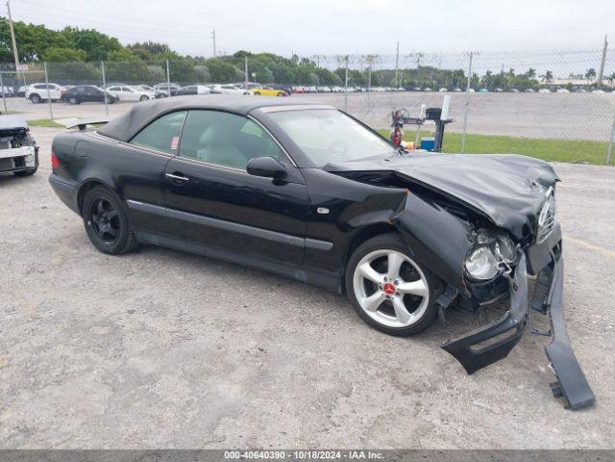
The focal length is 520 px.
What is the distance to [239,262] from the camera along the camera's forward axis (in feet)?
13.5

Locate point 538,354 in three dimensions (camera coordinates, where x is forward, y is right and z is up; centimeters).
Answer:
(322, 144, -77)

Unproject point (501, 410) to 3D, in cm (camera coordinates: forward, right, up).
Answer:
(271, 102, -94)

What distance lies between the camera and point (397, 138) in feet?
31.2

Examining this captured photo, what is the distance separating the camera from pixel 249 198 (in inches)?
153

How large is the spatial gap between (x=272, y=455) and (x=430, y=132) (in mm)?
14477

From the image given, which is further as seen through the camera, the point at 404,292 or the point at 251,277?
the point at 251,277

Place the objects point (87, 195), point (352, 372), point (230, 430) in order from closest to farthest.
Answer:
point (230, 430), point (352, 372), point (87, 195)

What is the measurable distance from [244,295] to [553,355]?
2249mm

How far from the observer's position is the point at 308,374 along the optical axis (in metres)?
3.02

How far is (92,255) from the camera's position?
5012mm

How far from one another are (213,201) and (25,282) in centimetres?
179

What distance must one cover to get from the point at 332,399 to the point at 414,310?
37.3 inches

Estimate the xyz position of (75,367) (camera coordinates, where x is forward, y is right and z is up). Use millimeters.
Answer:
(3088, -1389, -814)

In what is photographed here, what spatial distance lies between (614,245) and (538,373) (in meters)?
2.95

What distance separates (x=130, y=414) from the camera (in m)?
2.67

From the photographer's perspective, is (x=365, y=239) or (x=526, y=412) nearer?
(x=526, y=412)

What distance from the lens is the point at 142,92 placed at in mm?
30047

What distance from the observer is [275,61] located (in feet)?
79.3

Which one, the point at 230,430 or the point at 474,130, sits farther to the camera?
the point at 474,130

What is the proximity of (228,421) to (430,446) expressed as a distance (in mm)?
1001

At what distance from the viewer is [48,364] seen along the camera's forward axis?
3117 millimetres

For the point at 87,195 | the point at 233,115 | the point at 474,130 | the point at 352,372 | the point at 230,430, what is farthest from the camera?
the point at 474,130
